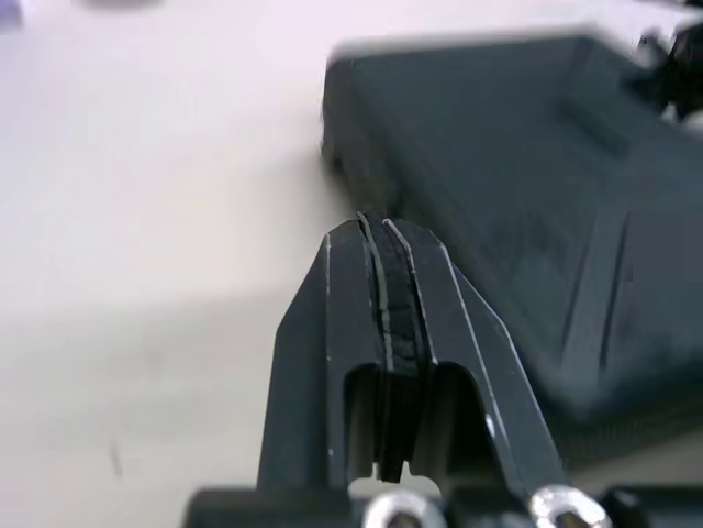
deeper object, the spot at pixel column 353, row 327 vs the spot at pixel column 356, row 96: The spot at pixel column 356, row 96
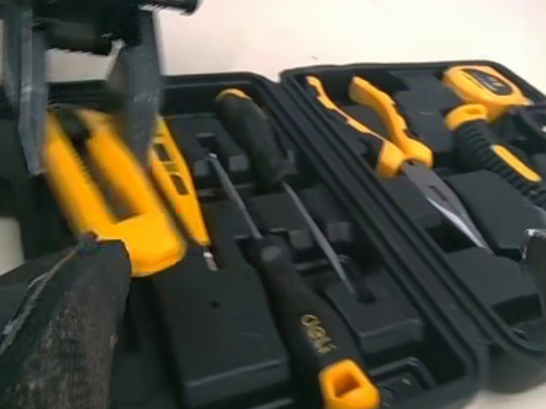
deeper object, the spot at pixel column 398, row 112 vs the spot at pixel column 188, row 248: The spot at pixel column 398, row 112
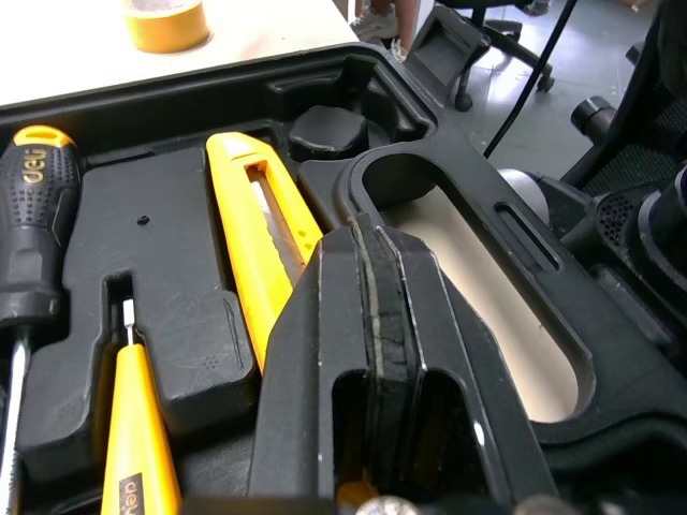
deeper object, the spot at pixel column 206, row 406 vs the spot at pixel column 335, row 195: The spot at pixel column 335, row 195
